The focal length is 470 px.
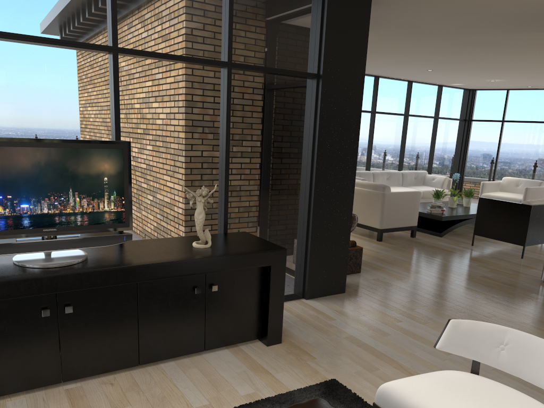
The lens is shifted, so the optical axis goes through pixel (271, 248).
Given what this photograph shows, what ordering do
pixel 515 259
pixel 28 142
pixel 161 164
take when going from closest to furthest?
pixel 28 142 < pixel 161 164 < pixel 515 259

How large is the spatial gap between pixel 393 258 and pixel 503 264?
57.0 inches

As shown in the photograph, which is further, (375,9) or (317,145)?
(375,9)

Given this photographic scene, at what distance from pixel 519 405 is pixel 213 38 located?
310 centimetres

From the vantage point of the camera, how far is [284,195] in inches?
165

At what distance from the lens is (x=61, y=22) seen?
9.77 feet

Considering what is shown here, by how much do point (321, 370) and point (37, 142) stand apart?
2239 millimetres

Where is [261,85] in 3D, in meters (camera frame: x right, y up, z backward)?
(-0.08, 1.33, -3.83)

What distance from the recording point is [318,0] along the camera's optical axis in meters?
3.92

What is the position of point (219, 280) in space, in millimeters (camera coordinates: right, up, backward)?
(-360, -219, -3227)

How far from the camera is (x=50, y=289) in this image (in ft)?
8.42

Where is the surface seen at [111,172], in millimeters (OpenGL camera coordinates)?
(-987, 468, -2888)

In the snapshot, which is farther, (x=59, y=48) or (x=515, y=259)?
(x=515, y=259)

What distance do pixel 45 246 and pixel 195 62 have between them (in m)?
1.69

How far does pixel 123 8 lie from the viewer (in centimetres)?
315

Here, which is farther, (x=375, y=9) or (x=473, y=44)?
(x=473, y=44)

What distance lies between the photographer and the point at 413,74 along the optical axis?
896 cm

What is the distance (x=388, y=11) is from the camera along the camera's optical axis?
4.57m

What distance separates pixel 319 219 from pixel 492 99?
342 inches

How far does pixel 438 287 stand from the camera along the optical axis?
507 centimetres

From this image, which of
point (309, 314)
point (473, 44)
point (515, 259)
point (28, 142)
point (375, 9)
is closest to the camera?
point (28, 142)

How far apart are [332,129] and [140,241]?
1979 mm

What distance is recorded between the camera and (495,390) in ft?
7.10
